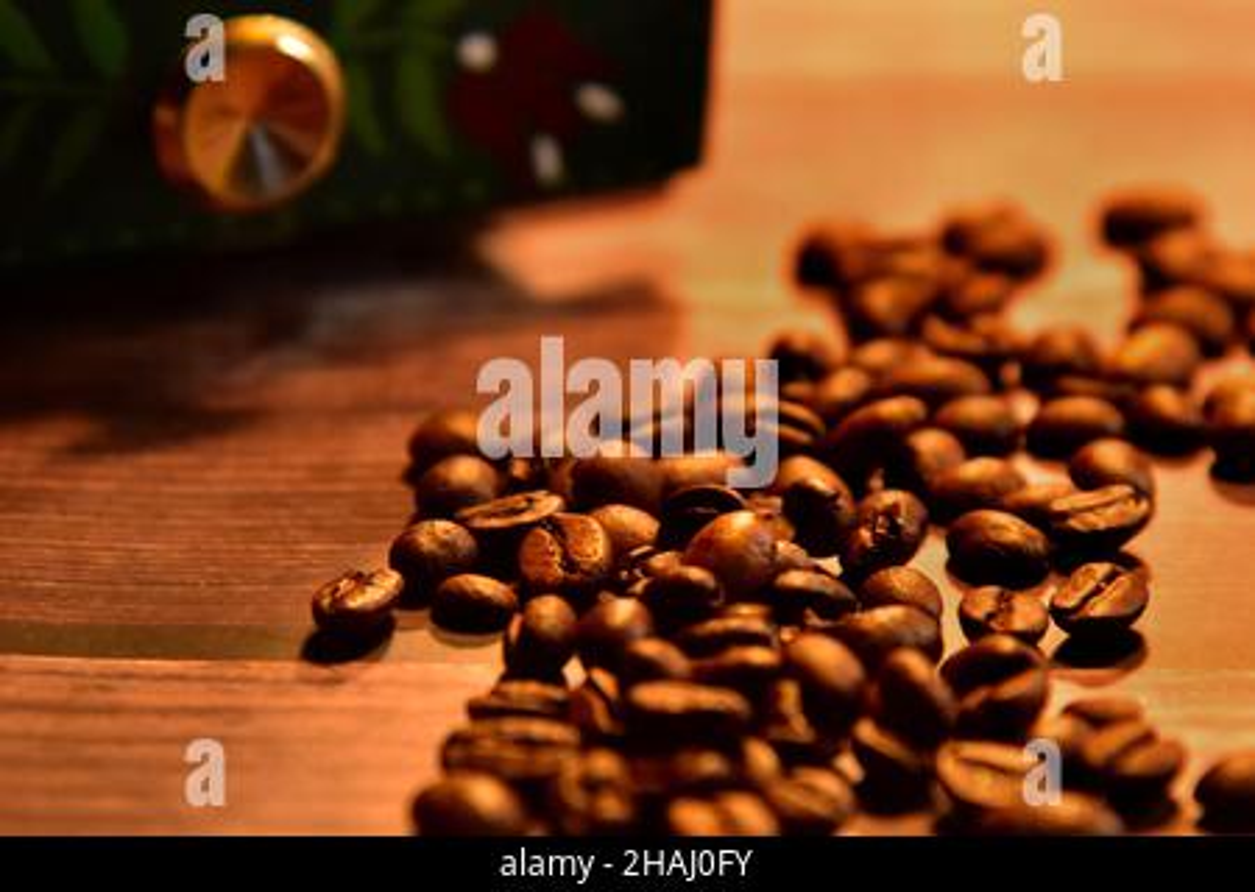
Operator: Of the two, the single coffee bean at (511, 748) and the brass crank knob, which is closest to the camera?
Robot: The single coffee bean
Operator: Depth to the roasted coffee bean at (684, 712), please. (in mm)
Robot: Approximately 217 millimeters
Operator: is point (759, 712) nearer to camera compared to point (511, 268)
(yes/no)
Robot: Yes
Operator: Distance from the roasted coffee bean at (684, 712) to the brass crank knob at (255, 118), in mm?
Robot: Approximately 85 millimeters
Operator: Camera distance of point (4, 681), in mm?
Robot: Approximately 232 millimeters
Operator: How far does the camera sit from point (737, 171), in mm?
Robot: Approximately 350 millimeters
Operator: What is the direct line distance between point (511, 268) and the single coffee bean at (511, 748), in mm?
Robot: Approximately 109 millimeters
